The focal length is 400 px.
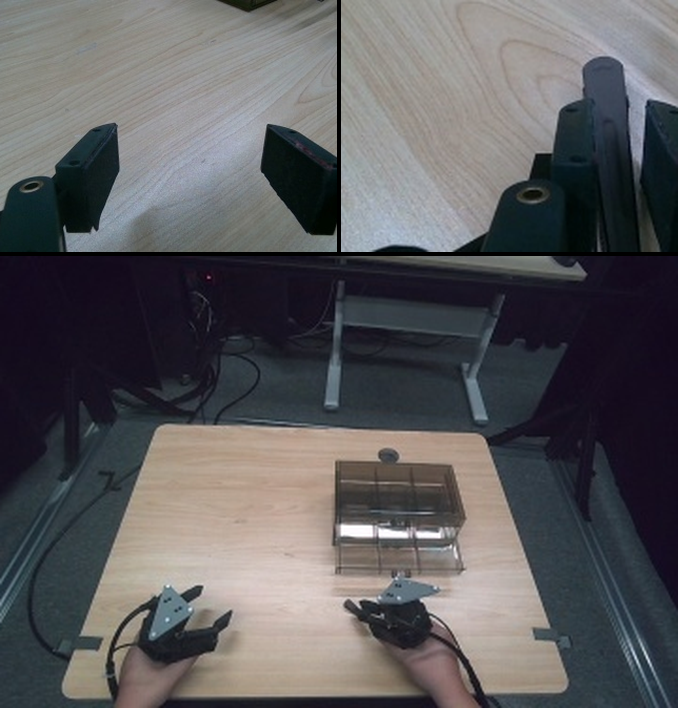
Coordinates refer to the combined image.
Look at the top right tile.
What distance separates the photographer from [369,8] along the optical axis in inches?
6.78

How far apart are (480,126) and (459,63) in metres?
0.03

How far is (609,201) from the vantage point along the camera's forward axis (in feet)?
0.29

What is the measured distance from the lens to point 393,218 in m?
0.12

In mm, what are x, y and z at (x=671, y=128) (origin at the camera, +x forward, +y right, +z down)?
(79, 34, 1)

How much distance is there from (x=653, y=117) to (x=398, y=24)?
0.11m

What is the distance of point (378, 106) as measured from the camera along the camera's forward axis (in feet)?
0.47

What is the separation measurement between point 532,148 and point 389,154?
0.146 ft

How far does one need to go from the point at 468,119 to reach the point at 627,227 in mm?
65

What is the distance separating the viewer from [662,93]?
4.65 inches

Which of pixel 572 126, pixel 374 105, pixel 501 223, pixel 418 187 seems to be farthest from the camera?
pixel 374 105

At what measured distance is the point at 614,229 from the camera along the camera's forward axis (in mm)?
85

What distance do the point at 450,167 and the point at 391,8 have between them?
8.0cm

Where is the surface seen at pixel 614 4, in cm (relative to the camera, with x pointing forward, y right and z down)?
(14.2, 3.9, -4.5)

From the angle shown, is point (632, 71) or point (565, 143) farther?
point (632, 71)

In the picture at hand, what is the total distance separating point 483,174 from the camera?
11.9cm

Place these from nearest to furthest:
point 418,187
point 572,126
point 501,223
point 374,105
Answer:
point 501,223 < point 572,126 < point 418,187 < point 374,105

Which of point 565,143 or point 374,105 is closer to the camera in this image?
point 565,143

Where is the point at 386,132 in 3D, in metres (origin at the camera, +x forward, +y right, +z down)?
(0.136, -0.038, 0.002)

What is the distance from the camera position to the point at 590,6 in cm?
14.4

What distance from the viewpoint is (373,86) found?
0.15m
